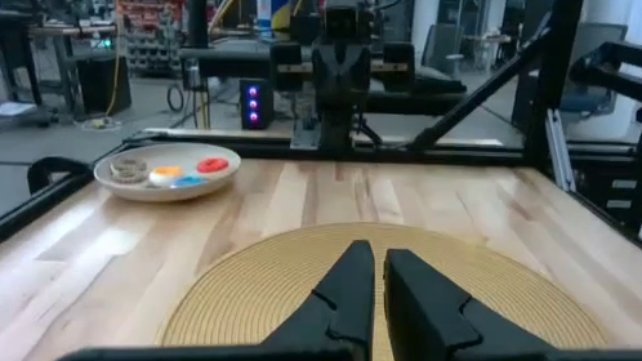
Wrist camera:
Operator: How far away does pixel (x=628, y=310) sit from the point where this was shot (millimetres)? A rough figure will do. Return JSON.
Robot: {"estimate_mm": 302}
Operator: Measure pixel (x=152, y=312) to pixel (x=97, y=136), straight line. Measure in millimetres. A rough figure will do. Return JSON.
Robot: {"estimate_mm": 2951}
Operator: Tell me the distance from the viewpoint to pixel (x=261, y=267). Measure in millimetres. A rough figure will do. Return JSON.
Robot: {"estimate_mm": 343}
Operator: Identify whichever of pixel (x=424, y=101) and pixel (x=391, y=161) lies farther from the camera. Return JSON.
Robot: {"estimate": "pixel (x=424, y=101)"}
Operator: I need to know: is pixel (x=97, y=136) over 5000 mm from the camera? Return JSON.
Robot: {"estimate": false}
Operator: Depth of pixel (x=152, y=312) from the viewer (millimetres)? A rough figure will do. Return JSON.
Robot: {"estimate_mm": 298}
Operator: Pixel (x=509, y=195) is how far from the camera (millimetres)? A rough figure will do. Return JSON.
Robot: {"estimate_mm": 472}
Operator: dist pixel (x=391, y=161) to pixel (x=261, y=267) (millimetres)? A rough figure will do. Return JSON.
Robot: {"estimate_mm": 276}
